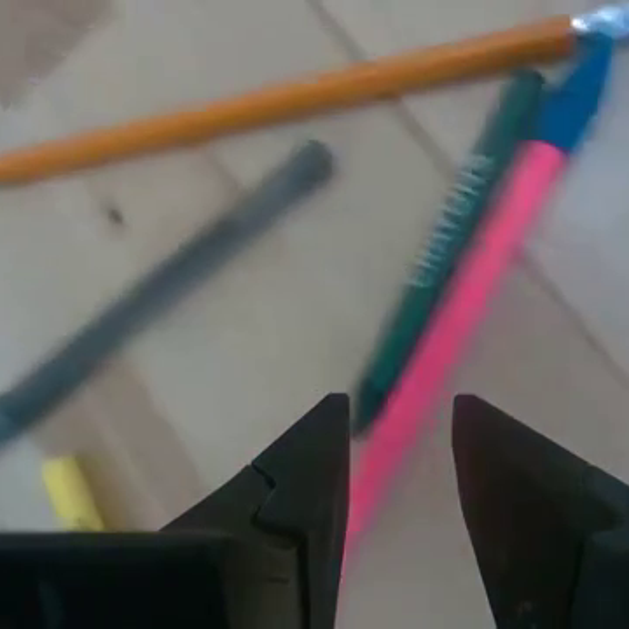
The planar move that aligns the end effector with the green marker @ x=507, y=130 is 2 cm to the right and 5 cm up.
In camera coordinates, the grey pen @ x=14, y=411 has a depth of 16 cm.
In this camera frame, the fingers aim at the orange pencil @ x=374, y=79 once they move up.
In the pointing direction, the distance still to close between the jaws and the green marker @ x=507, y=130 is 3 cm.
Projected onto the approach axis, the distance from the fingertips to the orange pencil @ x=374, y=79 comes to 5 cm.
